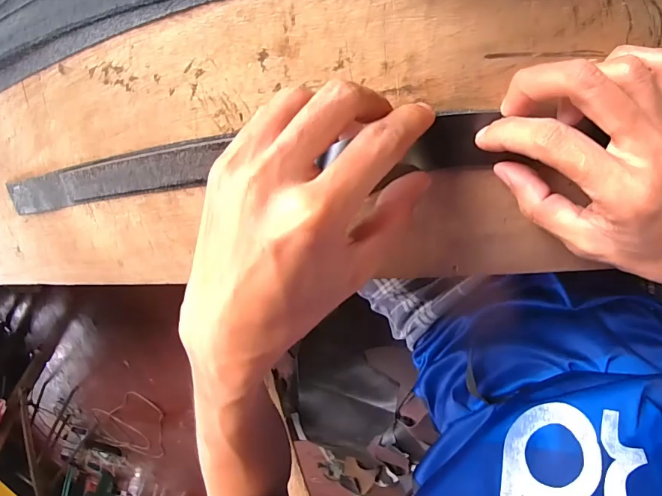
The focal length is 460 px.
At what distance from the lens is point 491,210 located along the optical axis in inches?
9.54

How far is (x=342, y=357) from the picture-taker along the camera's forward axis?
4.342ft

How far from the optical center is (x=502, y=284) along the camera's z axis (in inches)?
15.78

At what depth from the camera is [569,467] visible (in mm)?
247

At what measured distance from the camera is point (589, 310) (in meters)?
0.349

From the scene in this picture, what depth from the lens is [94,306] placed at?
1.737m

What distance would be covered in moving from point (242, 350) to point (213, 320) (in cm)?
1.8

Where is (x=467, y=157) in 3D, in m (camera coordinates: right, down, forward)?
(0.068, -0.046, 0.225)

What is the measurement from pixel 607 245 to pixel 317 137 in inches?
5.60

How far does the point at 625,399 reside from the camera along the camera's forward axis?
0.269 metres

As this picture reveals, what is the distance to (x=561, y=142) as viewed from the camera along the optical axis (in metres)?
0.164

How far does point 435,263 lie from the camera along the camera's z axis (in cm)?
27.4

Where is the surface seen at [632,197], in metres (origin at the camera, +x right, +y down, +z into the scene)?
(0.116, -0.020, 0.151)

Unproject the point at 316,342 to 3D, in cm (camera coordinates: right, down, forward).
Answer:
(-5.2, 27.5, 134.7)
